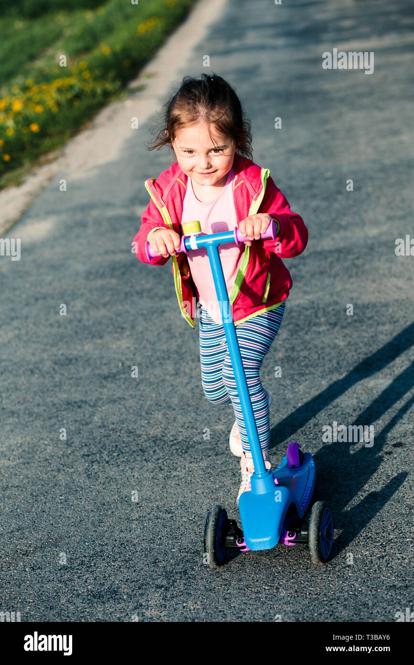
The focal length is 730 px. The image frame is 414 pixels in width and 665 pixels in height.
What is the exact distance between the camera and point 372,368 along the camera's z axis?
4.06 metres

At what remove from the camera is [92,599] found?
2.70 m

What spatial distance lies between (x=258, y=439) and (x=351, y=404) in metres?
1.20

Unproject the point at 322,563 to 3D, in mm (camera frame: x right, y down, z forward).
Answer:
(420, 838, 2660)

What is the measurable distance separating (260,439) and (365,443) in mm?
640

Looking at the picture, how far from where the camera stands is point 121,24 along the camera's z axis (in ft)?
57.5

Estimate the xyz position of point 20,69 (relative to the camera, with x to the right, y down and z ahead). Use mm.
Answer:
(-4294, -6042, 16875)

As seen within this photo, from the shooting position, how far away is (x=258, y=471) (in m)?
2.70

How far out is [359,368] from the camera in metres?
4.07

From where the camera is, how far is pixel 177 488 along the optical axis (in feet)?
10.7

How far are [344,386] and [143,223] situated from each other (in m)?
1.58

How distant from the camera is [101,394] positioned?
13.7 ft

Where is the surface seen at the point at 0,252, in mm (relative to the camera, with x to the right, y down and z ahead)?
(-1830, -706, 6508)

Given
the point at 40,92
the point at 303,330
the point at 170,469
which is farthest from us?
the point at 40,92

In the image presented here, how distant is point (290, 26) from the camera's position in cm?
1509

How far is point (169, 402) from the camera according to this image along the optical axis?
157 inches

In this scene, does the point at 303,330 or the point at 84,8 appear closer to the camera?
the point at 303,330

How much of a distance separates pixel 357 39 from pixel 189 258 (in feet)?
36.8

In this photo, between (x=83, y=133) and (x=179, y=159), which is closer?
(x=179, y=159)

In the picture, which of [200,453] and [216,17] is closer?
[200,453]

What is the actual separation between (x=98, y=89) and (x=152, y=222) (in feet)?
29.7

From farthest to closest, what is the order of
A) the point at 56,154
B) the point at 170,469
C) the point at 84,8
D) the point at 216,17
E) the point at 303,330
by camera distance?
1. the point at 84,8
2. the point at 216,17
3. the point at 56,154
4. the point at 303,330
5. the point at 170,469

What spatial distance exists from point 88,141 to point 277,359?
6122 millimetres
